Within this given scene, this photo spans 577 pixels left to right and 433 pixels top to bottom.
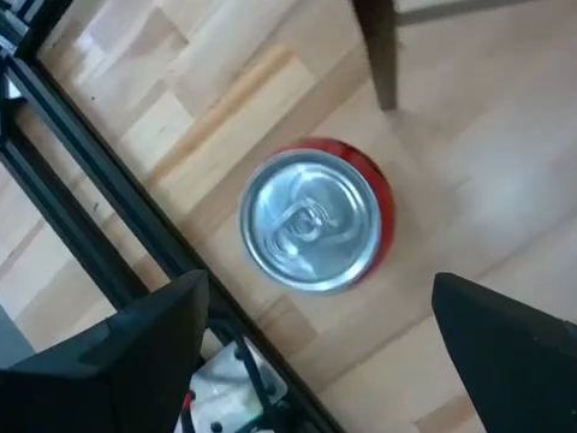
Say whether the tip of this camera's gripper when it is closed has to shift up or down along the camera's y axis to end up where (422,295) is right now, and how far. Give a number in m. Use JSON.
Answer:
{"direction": "down", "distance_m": 0.032}

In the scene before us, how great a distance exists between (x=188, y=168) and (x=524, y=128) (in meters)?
0.226

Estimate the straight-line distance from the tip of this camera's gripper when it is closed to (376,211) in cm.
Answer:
4.4

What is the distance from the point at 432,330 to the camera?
260 millimetres

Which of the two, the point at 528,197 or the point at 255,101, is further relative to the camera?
the point at 255,101

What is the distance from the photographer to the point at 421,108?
247 millimetres

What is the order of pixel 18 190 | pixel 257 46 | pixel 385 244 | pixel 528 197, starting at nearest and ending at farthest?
pixel 385 244 → pixel 528 197 → pixel 257 46 → pixel 18 190

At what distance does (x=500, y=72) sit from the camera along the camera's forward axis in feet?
0.767

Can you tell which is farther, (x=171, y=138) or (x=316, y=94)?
(x=171, y=138)

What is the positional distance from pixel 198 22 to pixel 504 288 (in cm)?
27.5

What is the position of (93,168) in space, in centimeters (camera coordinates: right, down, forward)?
(-14.7, -3.6, 29.1)

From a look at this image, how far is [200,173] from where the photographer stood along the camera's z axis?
0.953 ft

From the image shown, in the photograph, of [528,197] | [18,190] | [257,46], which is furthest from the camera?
[18,190]

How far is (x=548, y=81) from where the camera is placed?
0.748ft

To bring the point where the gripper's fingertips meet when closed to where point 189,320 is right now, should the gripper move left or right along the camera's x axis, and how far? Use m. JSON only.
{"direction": "left", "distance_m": 0.032}

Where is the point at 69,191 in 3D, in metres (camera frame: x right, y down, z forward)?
(-0.180, -0.020, 0.316)

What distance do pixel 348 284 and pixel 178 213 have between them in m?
0.189

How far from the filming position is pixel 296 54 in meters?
0.263

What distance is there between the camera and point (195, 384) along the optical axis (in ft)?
0.910

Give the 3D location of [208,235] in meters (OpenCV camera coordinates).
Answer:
(-0.061, 0.014, 0.294)

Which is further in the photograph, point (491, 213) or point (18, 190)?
point (18, 190)

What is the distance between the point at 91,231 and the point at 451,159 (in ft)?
0.887

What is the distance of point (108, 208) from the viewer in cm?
31.2

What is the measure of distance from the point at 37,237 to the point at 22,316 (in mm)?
79

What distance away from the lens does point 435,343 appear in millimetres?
260

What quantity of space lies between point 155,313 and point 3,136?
315mm

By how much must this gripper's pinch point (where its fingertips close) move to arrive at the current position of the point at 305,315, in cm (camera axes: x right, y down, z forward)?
(0.3, 5.2, 17.2)
